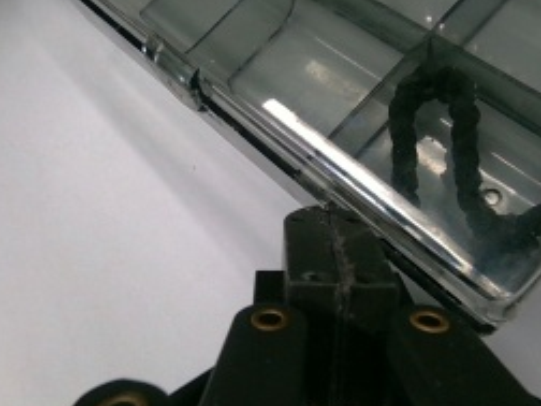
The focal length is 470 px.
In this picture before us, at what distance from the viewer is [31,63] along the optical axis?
8.44 inches

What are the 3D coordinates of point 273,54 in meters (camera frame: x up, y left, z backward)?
(0.056, -0.001, -0.177)

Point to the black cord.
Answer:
[466,147]

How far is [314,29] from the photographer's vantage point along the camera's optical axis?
0.175 meters

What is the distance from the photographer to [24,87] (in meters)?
0.210

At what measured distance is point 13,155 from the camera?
0.648 ft

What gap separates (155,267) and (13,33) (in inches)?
5.82

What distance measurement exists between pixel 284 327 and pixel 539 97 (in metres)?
0.102

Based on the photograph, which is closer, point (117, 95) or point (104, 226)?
point (104, 226)

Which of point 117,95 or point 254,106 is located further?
point 117,95

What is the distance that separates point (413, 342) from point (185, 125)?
0.136 meters

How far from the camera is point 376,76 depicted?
0.162 m

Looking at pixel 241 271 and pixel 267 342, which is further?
pixel 241 271

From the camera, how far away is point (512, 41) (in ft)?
0.504

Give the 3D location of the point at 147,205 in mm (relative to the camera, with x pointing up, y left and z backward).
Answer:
(-1, 45, -171)

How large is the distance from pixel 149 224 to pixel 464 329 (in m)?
0.125

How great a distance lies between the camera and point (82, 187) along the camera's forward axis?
0.182 meters

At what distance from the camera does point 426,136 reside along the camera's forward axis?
0.480 feet
